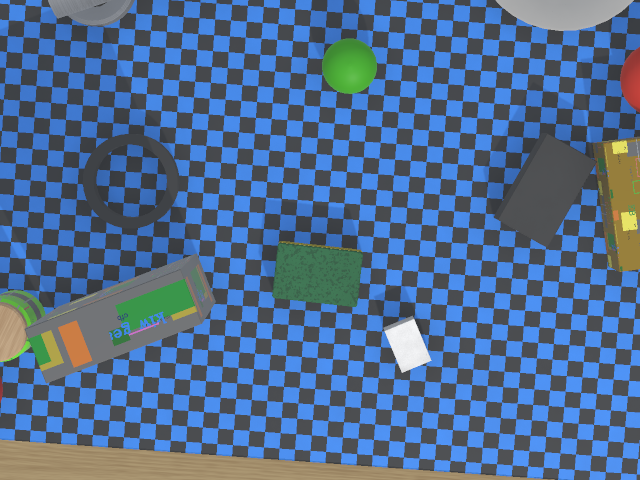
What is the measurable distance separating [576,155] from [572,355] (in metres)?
0.22

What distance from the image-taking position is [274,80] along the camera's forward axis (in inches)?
70.00

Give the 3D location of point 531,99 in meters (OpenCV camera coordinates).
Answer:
(0.221, -0.147, 1.779)

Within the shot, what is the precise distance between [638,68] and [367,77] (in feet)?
0.90

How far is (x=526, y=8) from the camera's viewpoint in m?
1.76

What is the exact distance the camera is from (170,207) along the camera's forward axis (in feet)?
5.83

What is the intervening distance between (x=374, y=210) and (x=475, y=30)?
21.5 centimetres

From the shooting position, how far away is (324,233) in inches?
70.39

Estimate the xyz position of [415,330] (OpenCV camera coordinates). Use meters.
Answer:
(0.099, 0.094, 1.764)

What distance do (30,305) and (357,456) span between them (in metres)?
0.38

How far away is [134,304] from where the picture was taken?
5.197 ft

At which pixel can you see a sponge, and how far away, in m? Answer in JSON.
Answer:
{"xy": [317, 273], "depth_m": 1.752}

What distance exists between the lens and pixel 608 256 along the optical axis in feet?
5.84

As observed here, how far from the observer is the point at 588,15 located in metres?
1.76

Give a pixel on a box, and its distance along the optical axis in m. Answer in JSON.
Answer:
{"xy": [121, 318], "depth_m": 1.585}

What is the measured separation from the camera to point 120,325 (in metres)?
1.58
